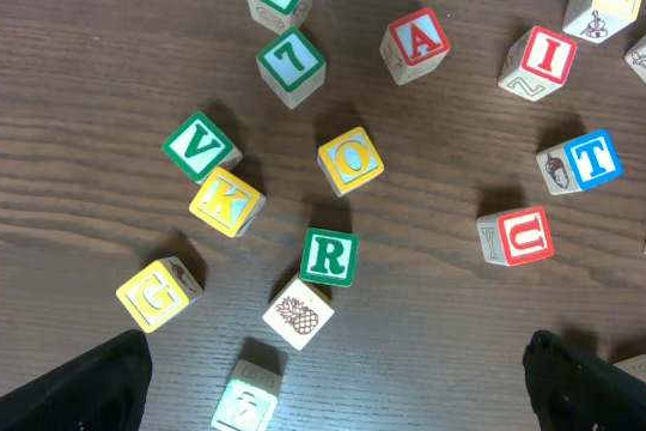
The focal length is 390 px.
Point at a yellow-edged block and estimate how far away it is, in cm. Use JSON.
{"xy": [226, 204], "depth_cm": 21.8}
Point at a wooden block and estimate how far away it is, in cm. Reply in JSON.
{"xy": [157, 293], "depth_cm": 21.4}
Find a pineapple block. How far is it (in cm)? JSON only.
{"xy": [300, 310], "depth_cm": 21.8}
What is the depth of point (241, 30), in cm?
25.3
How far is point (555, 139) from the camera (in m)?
0.264
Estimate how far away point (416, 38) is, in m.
0.229
